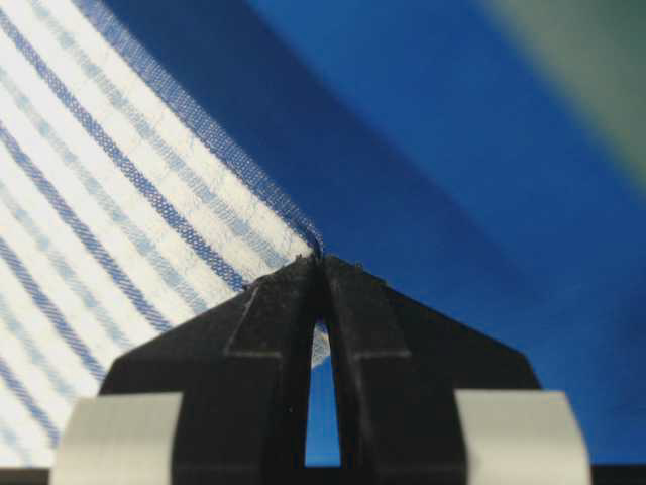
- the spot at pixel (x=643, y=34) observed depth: 20 cm
